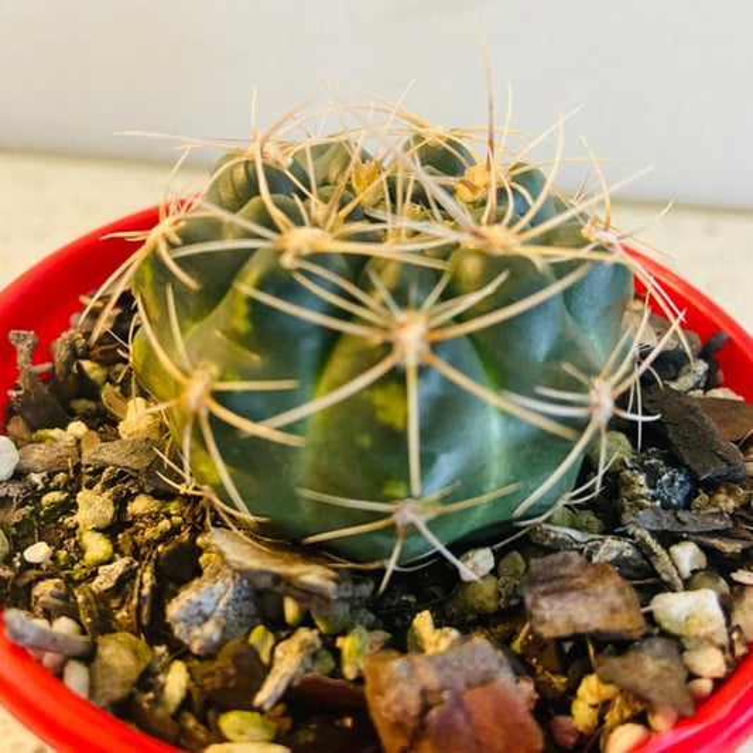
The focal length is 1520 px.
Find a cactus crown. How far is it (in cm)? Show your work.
Position in the image: (382, 331)
Opposite edges: (144, 327), (627, 339)
Size in the image = √((627 - 144)² + (339 - 327)²) = 483 px
True size ≈ 4.3 cm
Depth = focal length · true size / size in the image = 1520 · 4.3 / 483 = 13.5 cm
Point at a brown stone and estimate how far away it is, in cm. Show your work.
Position in the image: (579, 598)
Opposite edges: (524, 584), (642, 615)
Size in the image = √((642 - 524)² + (615 - 584)²) = 122 px
True size ≈ 1.2 cm
Depth = focal length · true size / size in the image = 1520 · 1.2 / 122 = 15.0 cm
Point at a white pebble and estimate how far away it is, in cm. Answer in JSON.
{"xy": [691, 613], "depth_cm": 14.8}
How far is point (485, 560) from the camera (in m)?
0.151
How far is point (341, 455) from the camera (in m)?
0.134
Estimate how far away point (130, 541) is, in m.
0.157
